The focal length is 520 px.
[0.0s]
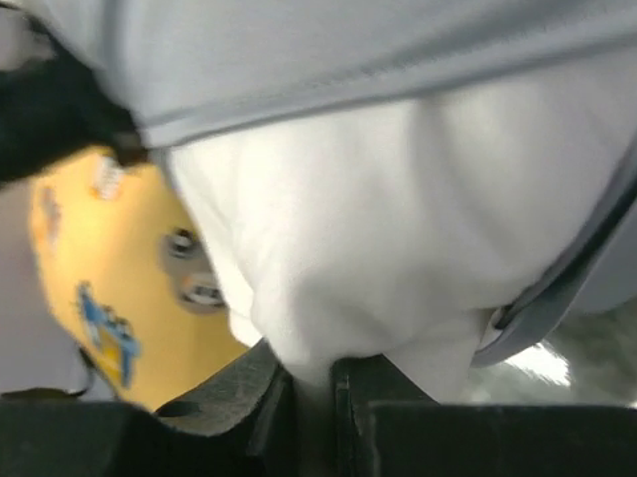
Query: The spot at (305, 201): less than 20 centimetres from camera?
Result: yes
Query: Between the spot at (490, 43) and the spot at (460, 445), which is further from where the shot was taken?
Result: the spot at (490, 43)
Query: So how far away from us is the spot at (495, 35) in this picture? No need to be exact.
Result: 12 centimetres
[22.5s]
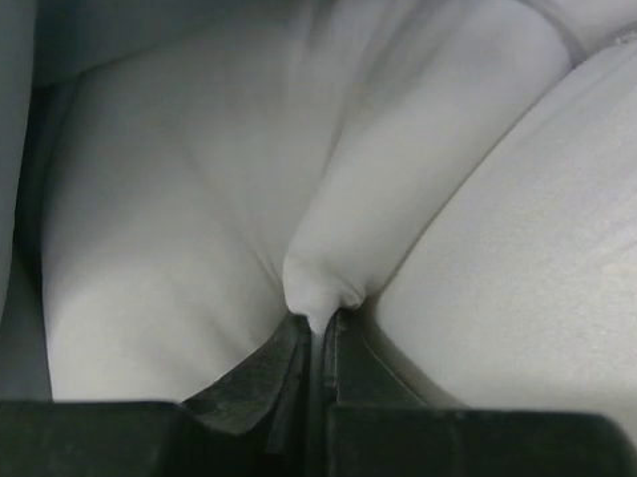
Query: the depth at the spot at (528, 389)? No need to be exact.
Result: 10 centimetres
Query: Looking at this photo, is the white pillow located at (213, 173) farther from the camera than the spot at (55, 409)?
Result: yes
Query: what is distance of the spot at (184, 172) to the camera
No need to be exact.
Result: 16 centimetres
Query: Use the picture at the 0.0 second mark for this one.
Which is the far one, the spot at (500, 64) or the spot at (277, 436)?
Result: the spot at (500, 64)
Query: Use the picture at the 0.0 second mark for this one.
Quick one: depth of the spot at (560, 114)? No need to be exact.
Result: 12 centimetres
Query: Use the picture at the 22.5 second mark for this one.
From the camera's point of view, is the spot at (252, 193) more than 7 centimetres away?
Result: yes
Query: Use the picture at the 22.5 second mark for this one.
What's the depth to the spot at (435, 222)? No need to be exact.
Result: 12 centimetres
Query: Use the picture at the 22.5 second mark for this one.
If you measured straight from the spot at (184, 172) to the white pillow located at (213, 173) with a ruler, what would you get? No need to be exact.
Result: 1 centimetre
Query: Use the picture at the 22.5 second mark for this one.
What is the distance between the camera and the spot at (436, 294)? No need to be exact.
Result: 12 centimetres
